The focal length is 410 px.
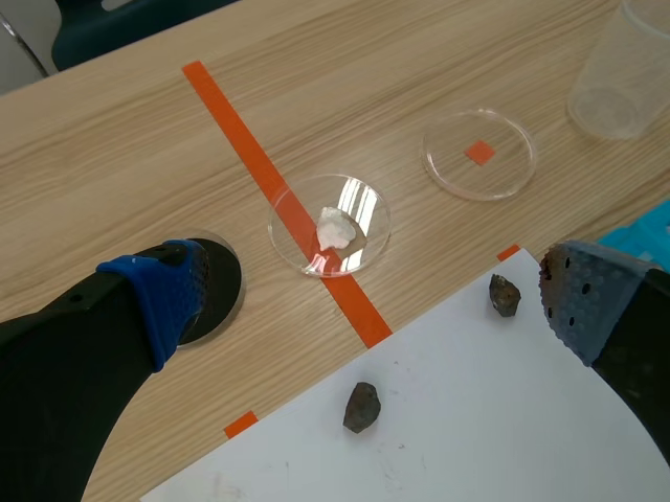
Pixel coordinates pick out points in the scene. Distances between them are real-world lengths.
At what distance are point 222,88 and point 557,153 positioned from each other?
0.980 ft

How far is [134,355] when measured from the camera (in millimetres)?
87

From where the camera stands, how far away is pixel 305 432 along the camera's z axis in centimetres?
24.5

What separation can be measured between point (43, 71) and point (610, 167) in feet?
3.032

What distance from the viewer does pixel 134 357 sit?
8.7 centimetres

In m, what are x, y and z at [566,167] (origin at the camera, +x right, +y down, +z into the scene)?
(0.184, -0.073, 0.330)

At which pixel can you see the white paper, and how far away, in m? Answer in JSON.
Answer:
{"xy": [491, 418], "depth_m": 0.246}

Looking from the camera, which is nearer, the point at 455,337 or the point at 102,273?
the point at 102,273

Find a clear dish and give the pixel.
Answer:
[367, 200]

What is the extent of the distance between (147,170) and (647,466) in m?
0.398

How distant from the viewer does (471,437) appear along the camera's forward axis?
0.793ft

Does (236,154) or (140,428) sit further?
(236,154)

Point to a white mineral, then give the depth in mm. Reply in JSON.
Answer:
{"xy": [335, 224], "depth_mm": 291}

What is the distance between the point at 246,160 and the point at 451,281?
0.190 meters

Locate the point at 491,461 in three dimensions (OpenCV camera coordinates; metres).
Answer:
(0.088, 0.118, 0.236)

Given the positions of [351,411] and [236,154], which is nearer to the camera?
[351,411]

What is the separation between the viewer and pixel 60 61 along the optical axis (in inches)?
32.76

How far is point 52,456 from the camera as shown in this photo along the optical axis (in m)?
0.066

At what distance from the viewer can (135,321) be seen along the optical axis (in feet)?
0.285

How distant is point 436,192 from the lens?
32.1cm
